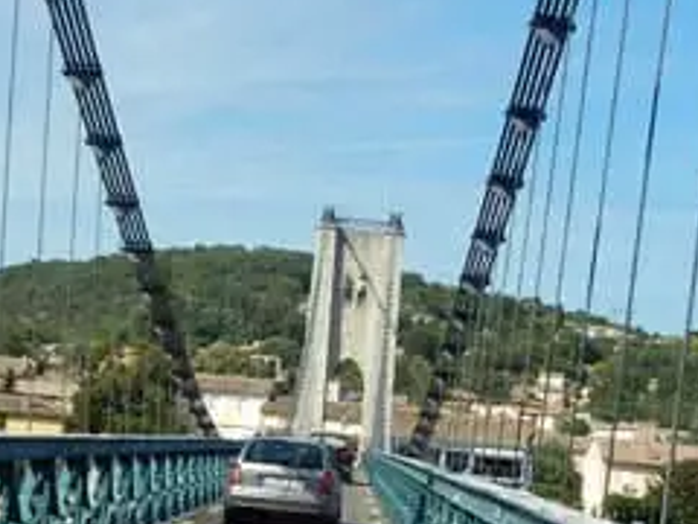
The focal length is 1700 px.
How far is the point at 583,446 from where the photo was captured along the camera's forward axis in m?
20.6

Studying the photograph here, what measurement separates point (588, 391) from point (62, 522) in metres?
5.25

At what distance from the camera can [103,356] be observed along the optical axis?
3884cm

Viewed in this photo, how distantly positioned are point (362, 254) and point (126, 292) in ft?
77.4

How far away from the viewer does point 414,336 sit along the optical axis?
248 feet

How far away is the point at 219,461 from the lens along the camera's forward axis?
31816mm

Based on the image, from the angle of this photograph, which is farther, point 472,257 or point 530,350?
point 472,257

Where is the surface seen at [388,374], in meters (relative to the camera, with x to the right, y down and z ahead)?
(1.49, 4.31, 65.20)

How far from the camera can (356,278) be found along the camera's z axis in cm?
7095

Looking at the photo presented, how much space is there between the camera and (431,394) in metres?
54.0

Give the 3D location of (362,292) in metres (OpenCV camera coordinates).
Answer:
(0.52, 1.29, 70.35)

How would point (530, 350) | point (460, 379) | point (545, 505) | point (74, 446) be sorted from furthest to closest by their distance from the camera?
point (460, 379), point (530, 350), point (74, 446), point (545, 505)

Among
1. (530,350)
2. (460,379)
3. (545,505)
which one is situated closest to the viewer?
(545,505)

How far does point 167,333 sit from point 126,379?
15.2 metres

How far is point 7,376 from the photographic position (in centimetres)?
2066

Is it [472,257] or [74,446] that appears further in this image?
[472,257]

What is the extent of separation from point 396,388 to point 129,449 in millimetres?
55391

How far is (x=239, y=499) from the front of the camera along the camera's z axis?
23.3 meters

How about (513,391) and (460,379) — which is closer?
(513,391)

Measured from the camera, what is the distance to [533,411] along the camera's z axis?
18.4 m

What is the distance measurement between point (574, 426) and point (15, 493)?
24.7ft

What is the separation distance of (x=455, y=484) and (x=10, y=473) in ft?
10.4

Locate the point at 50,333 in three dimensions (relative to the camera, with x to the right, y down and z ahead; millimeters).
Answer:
(-4616, 1101, 26077)
